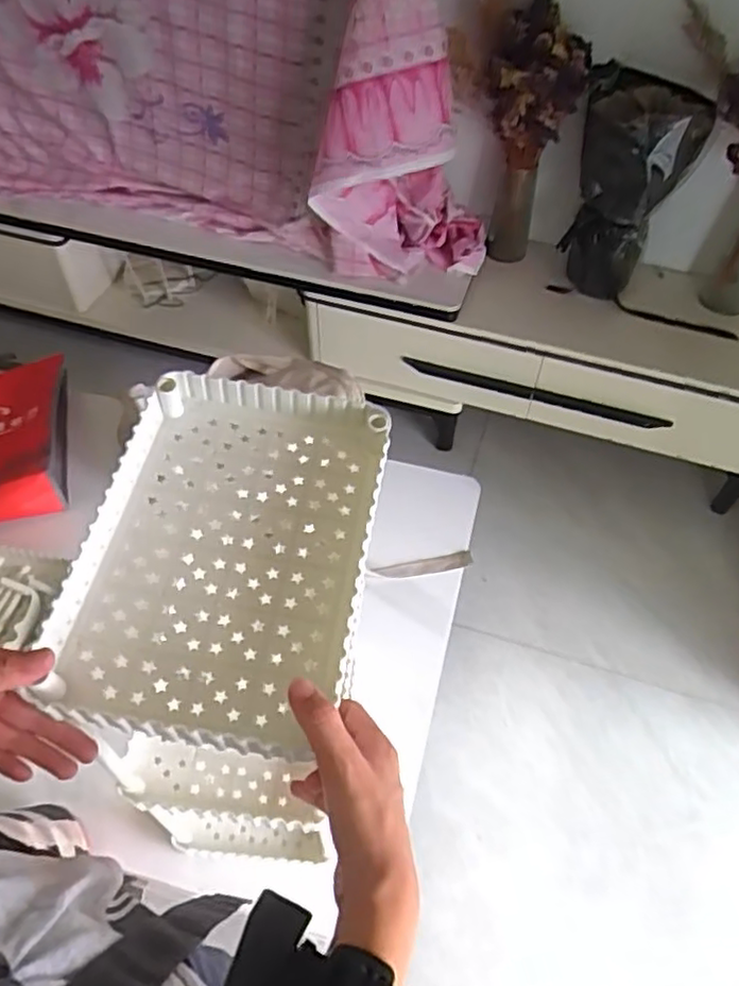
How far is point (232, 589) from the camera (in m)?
0.489
